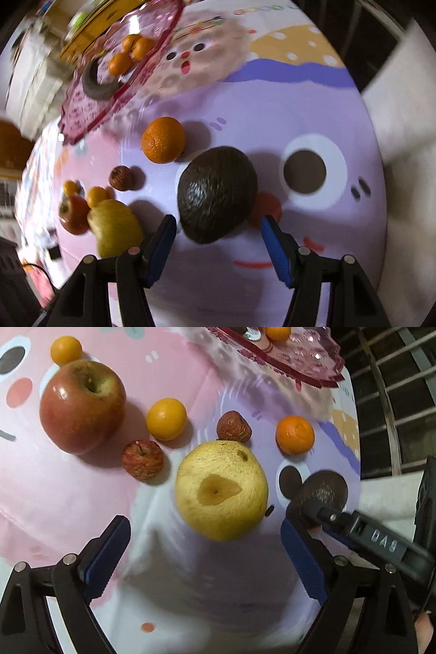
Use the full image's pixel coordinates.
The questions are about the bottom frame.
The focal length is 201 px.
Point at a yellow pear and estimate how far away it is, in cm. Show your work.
Location: (223, 490)
Edges: (222, 440), (222, 541)
Span in the image = 541 - 440 = 101 px
Real span ≈ 6.5 cm
Distance from the camera = focal length × real span / span in the image = 201 × 6.5 / 101 = 12.9 cm
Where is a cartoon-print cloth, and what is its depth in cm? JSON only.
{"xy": [42, 487], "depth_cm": 12.1}
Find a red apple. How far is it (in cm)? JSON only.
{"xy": [83, 406], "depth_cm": 9.6}
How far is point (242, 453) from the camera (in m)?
0.126
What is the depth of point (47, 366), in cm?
13.4
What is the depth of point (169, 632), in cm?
13.3
